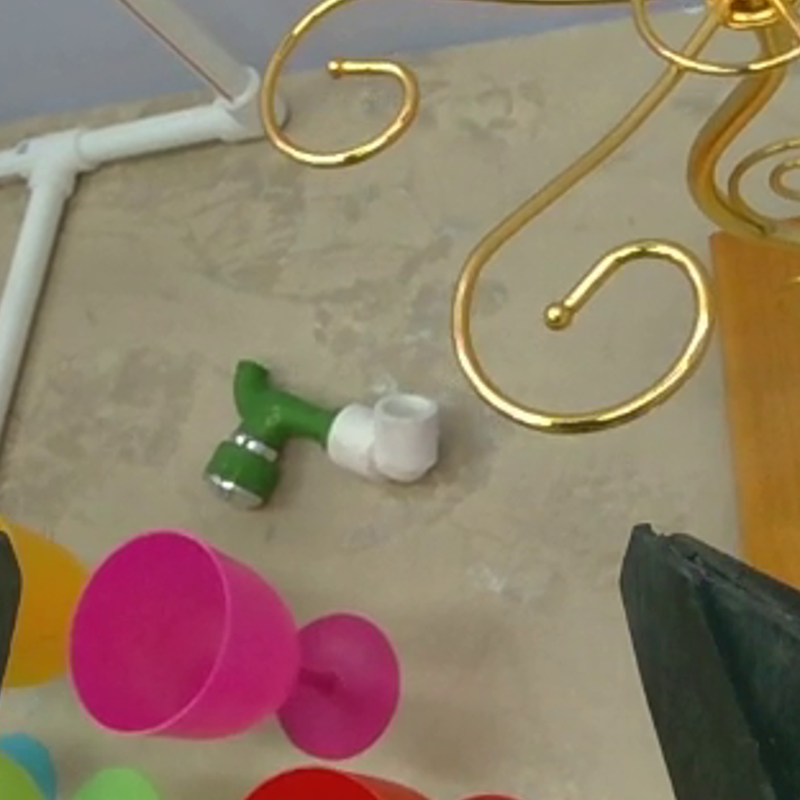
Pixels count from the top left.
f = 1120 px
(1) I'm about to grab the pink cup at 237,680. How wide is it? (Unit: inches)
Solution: ~2.8 in
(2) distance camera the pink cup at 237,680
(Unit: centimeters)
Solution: ~45.3 cm
